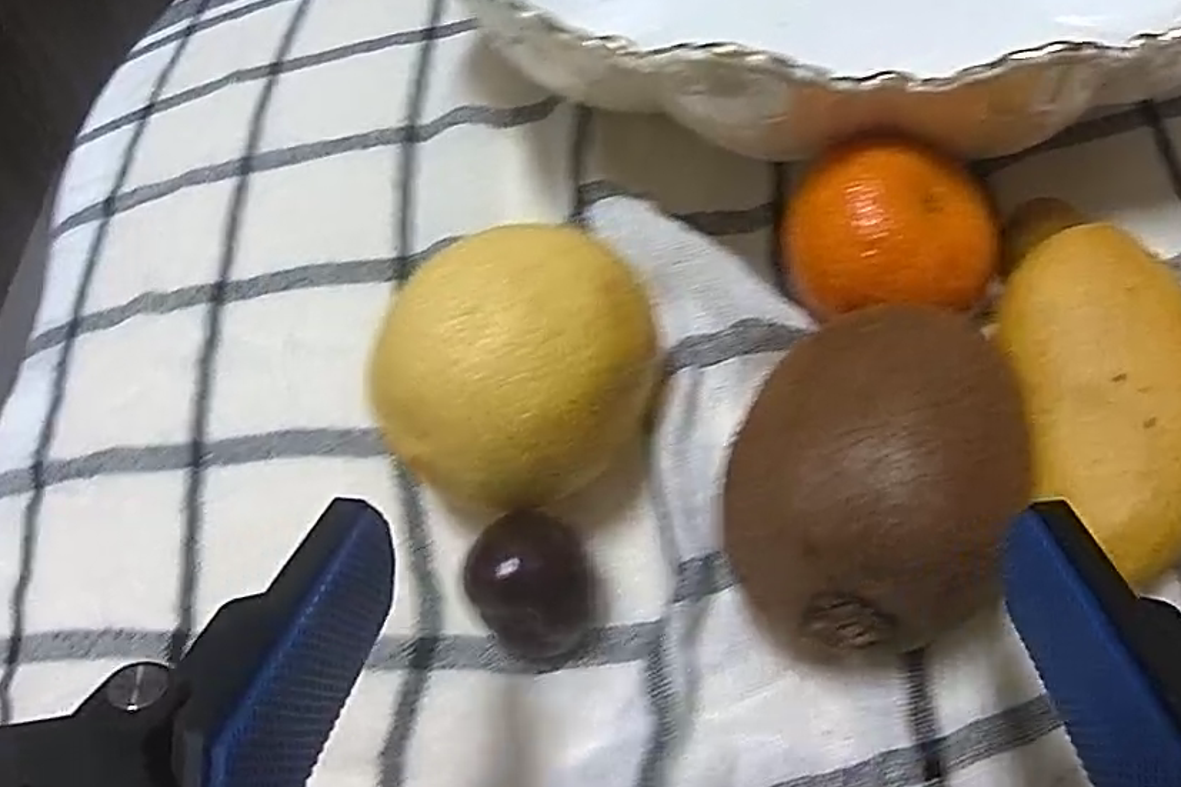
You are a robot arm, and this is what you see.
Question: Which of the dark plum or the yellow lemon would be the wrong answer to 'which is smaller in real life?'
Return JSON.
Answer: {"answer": "the yellow lemon"}

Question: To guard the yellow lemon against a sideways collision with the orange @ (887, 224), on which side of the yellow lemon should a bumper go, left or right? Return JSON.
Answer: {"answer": "right"}

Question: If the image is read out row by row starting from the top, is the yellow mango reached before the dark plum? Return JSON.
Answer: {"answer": "yes"}

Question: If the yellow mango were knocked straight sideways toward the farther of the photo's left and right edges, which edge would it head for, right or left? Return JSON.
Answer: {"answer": "left"}

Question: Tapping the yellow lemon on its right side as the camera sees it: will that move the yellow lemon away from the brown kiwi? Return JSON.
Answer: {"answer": "yes"}

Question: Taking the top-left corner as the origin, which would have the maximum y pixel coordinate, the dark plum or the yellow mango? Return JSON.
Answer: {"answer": "the dark plum"}

